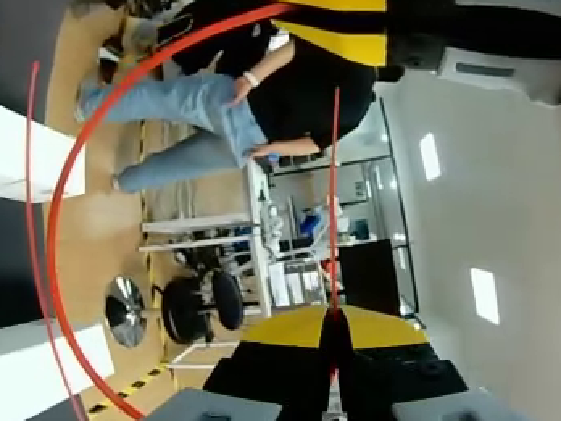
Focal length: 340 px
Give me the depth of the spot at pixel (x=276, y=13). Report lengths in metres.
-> 0.1 m
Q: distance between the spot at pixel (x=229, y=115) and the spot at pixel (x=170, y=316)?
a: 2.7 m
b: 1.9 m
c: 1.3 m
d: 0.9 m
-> d
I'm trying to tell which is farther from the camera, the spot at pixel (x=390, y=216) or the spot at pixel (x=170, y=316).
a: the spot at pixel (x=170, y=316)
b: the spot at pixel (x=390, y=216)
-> b
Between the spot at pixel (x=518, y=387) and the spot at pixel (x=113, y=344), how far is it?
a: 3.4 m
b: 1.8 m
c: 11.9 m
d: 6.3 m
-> a
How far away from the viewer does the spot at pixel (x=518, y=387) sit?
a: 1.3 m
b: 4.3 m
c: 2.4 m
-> c
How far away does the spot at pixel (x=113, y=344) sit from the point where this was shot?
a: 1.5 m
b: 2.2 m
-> a
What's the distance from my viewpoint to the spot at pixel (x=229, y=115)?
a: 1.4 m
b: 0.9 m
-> a
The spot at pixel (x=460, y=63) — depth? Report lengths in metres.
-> 0.1 m
